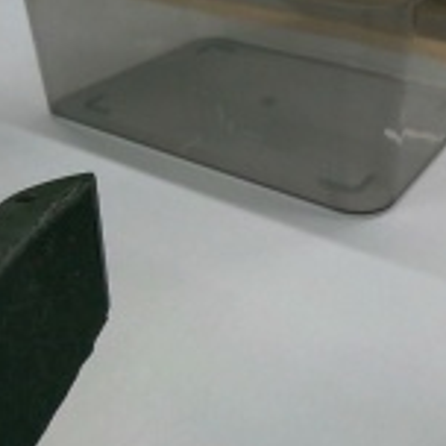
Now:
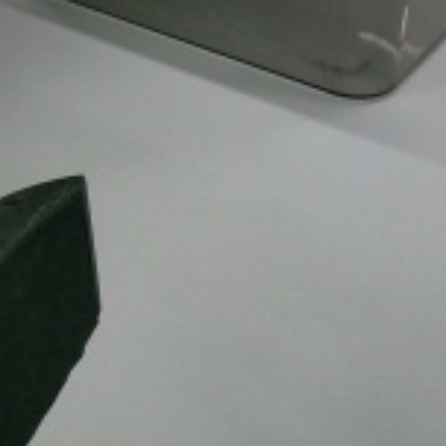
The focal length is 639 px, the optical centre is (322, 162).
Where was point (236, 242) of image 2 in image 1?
[250, 359]
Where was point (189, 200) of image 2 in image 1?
[206, 319]
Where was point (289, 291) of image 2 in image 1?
[299, 407]
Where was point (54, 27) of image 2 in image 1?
[80, 153]
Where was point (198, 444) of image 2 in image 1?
out of view
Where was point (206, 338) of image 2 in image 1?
out of view
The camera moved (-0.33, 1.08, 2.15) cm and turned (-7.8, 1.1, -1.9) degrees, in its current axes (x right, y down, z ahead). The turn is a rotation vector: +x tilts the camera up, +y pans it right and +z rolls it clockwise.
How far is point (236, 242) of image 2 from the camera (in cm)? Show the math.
In image 1: (250, 359)
Lens distortion: small
Corrected for the turn = (250, 359) rotated by (7.8, -1.1, 1.9) degrees = (235, 265)
Shift in y = 265 - 242 = 23 px
Pixels from centre = 265 - 162 = 103 px
Depth = (focal length * move down - pixels from centre * move ahead) / shift = (639 * 1.08 - 103 * 2.15) / 23 = (690.12 - 221.45) / 23 = 468.67 / 23 = 20.4 cm
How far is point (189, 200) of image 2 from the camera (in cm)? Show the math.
In image 1: (206, 319)
Lens distortion: small
Corrected for the turn = (206, 319) rotated by (7.8, -1.1, 1.9) degrees = (192, 226)
Shift in y = 226 - 200 = 26 px
Pixels from centre = 226 - 162 = 64 px
Depth = (focal length * move down - pixels from centre * move ahead) / shift = (639 * 1.08 - 64 * 2.15) / 26 = (690.12 - 137.6) / 26 = 552.52 / 26 = 21.3 cm
